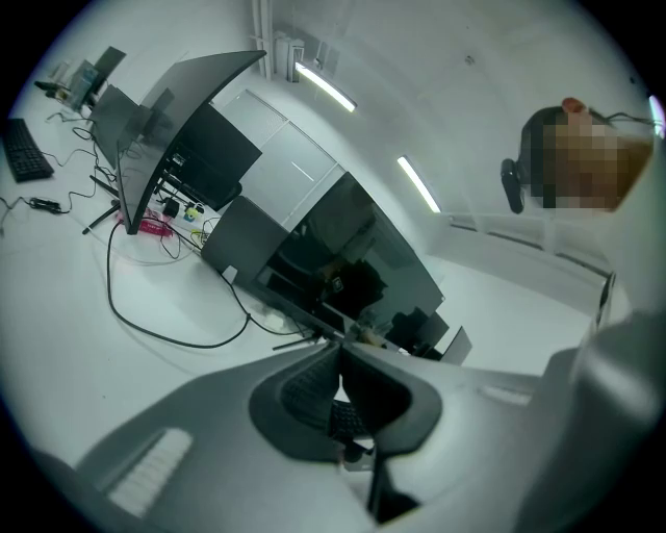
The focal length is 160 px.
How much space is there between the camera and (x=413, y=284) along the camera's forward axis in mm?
509

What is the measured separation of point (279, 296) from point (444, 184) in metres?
3.749

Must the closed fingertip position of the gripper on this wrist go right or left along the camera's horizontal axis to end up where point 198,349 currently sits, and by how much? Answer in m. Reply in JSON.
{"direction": "left", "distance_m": 0.271}

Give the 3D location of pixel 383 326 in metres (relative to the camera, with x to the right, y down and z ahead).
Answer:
(0.172, 0.217, 0.531)

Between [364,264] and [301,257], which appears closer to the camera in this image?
[301,257]

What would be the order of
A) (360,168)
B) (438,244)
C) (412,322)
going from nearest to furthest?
(412,322), (360,168), (438,244)

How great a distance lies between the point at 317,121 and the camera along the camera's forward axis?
246.6cm

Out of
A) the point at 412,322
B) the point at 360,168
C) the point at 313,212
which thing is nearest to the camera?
the point at 313,212

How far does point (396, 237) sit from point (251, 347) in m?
0.490

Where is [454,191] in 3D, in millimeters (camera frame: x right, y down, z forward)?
(2433, -1546, 2585)

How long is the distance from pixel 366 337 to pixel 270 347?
32.6 cm

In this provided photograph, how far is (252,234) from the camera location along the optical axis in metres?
0.444

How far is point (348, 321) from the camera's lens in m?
0.480

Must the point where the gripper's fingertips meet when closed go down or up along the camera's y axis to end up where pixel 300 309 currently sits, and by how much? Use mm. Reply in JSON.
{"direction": "down", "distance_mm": 69}

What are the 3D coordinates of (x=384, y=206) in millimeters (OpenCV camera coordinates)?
(1046, -1279, 3160)

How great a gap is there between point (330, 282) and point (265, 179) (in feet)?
9.181

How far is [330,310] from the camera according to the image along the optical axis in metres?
0.450

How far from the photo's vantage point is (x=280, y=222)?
2.614 m

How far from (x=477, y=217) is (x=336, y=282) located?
3951 mm

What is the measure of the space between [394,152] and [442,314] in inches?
135.37

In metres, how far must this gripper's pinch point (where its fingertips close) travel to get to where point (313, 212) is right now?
0.314

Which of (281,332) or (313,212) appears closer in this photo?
(313,212)

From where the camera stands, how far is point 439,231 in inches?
147.12

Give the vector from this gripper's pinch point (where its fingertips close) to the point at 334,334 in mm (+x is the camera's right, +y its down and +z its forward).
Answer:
(-12, 171, 376)

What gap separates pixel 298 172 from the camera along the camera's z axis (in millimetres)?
2545

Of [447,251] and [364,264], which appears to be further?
[447,251]

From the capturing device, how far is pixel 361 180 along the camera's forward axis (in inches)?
115.36
